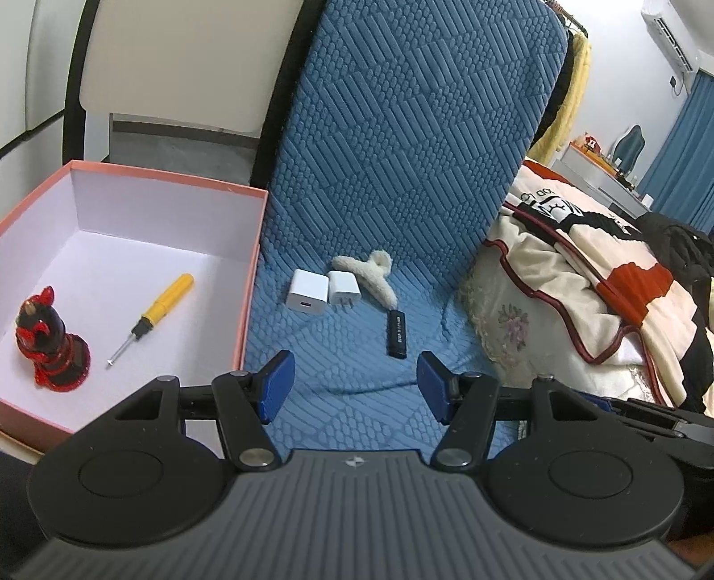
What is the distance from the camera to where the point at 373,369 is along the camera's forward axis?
1.313 ft

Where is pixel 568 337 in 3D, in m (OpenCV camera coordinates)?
(0.274, 0.072, 0.368)

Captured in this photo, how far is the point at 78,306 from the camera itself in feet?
0.986

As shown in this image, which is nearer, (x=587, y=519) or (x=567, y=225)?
(x=587, y=519)

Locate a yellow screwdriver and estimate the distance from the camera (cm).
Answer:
(156, 312), 32.9 cm

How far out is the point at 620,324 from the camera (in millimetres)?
347

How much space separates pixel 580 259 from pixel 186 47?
2.014ft

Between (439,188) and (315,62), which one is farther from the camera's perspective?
(439,188)

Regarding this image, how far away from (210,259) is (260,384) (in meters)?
0.390

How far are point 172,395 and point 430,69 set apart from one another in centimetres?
44.4

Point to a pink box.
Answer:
[246, 285]

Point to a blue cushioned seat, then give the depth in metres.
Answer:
[357,366], 0.397 metres

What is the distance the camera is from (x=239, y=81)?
336 millimetres

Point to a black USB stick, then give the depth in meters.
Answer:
[397,333], 0.453 meters

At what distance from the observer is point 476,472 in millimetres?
57

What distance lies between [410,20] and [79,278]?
0.537 meters

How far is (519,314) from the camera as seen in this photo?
0.459 m

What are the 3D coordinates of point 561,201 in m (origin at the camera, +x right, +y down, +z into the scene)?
(0.397, -0.155, 0.550)

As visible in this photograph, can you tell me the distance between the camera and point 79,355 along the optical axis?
247mm

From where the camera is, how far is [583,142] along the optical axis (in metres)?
1.847

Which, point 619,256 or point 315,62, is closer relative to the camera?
point 315,62
